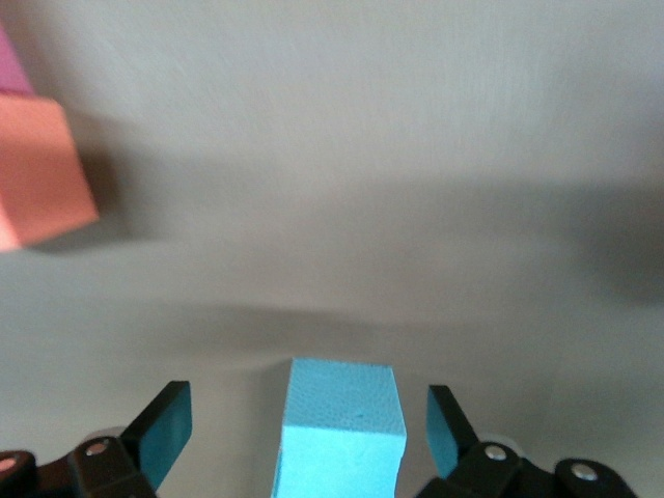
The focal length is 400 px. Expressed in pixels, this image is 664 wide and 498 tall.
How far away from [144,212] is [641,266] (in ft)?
0.914

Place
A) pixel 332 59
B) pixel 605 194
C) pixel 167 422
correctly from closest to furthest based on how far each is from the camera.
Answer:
pixel 167 422
pixel 332 59
pixel 605 194

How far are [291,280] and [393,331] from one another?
0.222 feet

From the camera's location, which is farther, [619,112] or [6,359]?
[6,359]

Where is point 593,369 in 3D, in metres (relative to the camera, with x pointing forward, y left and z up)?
(0.246, -0.160, -0.072)

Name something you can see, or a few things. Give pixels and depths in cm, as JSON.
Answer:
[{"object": "light blue block", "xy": [341, 425], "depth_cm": 19.1}]

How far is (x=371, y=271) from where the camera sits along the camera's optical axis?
0.742ft

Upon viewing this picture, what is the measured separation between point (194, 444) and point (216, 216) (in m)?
0.152

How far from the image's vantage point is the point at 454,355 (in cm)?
24.2

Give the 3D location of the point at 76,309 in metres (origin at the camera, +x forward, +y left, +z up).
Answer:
(0.230, 0.149, -0.032)

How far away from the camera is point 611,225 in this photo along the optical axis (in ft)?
0.721

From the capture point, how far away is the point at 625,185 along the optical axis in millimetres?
214

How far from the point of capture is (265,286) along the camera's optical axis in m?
0.228

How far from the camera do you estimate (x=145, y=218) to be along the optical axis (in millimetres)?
216

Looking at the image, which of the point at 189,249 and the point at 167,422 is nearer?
the point at 167,422

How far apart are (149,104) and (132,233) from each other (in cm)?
6.9

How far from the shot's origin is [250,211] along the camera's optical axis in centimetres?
21.5

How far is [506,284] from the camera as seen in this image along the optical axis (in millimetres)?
229
